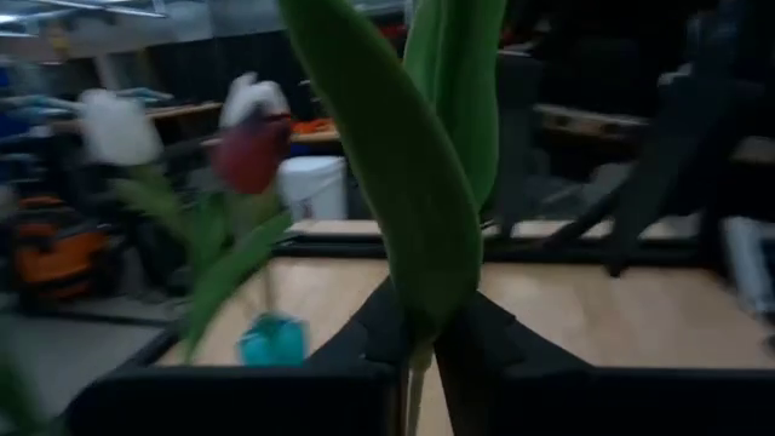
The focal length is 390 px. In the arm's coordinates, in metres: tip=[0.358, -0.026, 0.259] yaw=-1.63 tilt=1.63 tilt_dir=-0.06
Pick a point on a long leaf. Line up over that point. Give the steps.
Long leaf: at (407, 170)
Where the gripper would land: (426, 289)
Error right in the picture ≈ -0.005 m
Error up in the picture ≈ -0.021 m, ignoring height (the point only appears above the landing spot because of the viewpoint)
Picture right, in the arm's axes = (cos(yaw), sin(yaw)) = (cos(-1.63), sin(-1.63)) = (-0.059, -0.998)
Picture up, in the arm's axes = (-sin(yaw), cos(yaw)) = (0.998, -0.059)
Move = error right × picture right + error up × picture up = -0.005 × (-0.059, -0.998) + (-0.021) × (0.998, -0.059) = (-0.021, 0.006) m
New position = tip + move = (0.358, -0.026) + (-0.021, 0.006) = (0.337, -0.020) m
Distance to move = √((-0.021)² + 0.006²) = 0.022 m
Lined up before moving (within 0.02 m)? 0.022 ≥ 0.02, so no
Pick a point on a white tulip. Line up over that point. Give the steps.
White tulip: at (119, 131)
Where the gripper would land: (426, 289)
Error right in the picture ≈ -0.178 m
Error up in the picture ≈ 0.147 m
Picture right, in the arm's axes = (cos(yaw), sin(yaw)) = (cos(-1.63), sin(-1.63)) = (-0.059, -0.998)
Picture up, in the arm's axes = (-sin(yaw), cos(yaw)) = (0.998, -0.059)
Move = error right × picture right + error up × picture up = -0.178 × (-0.059, -0.998) + 0.147 × (0.998, -0.059) = (0.157, 0.169) m
New position = tip + move = (0.358, -0.026) + (0.157, 0.169) = (0.515, 0.143) m
Distance to move = √(0.157² + 0.169²) = 0.231 m
Lined up before moving (within 0.02 m)? 0.231 ≥ 0.02, so no
